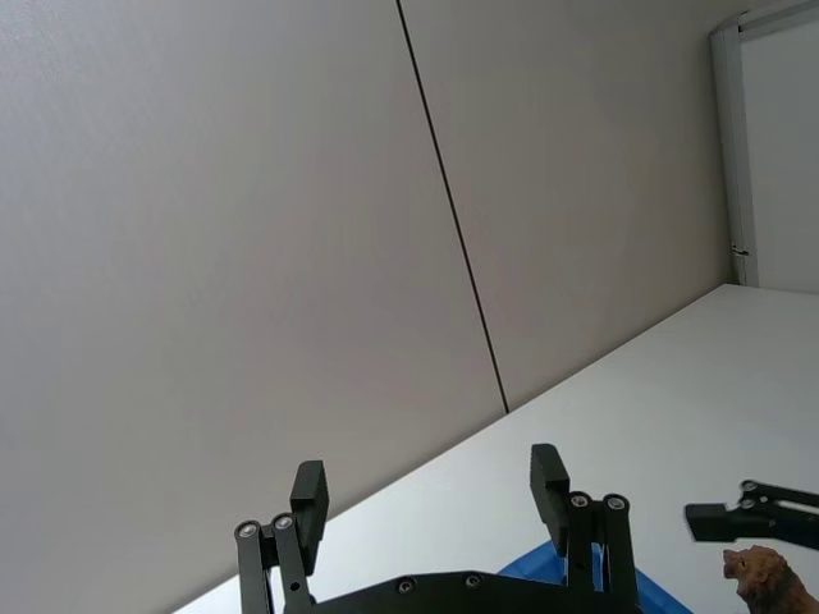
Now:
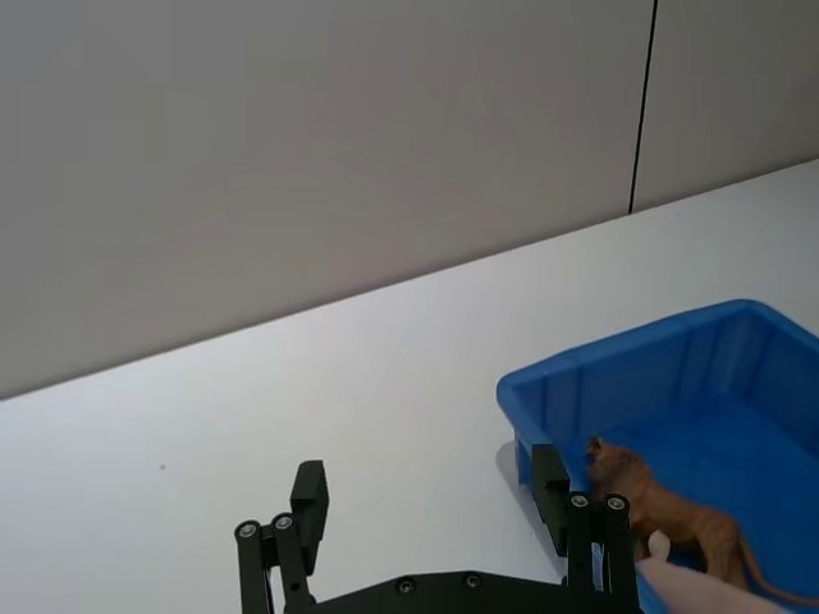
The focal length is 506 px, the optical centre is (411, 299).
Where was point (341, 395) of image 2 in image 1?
out of view
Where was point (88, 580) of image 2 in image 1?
out of view
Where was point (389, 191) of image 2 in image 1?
[264, 459]
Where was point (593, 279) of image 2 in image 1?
[474, 499]
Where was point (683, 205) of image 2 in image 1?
[553, 394]
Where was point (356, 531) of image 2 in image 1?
out of view
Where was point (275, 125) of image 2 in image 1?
[139, 434]
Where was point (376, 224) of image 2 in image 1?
[259, 492]
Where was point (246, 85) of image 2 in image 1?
[105, 408]
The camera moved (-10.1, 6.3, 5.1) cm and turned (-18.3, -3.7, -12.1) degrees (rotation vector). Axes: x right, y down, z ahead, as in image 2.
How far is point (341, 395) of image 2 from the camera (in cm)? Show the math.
Match in image 1: out of view, so can't triangulate
Estimated depth ≈ 38.5 cm
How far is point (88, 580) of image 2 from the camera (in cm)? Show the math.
Match in image 1: out of view, so can't triangulate
Estimated depth ≈ 28.4 cm
